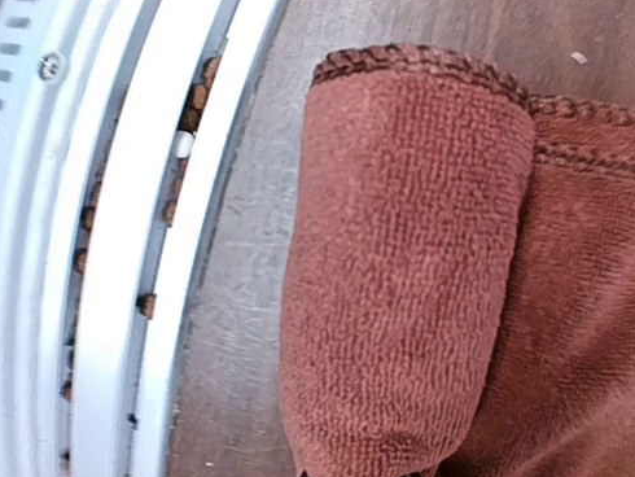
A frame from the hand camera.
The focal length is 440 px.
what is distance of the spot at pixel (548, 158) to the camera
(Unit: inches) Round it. around 4 in
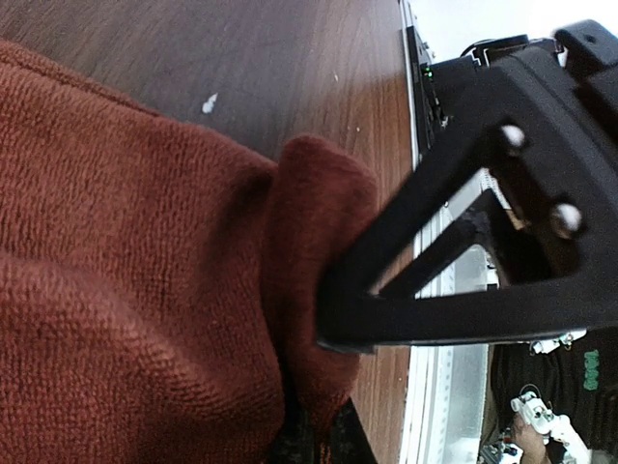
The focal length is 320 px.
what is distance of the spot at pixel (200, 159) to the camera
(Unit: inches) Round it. around 3 in
